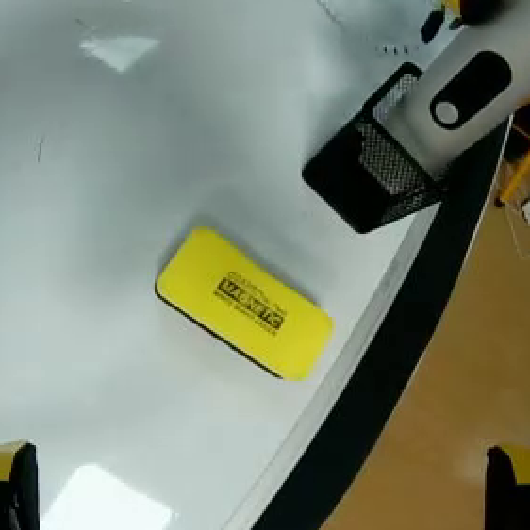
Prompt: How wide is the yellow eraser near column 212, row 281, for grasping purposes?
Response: I'd estimate 0.049 meters.

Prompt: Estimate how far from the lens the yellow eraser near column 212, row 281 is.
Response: 0.236 meters or so.

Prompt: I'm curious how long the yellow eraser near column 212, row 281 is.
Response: around 0.111 meters

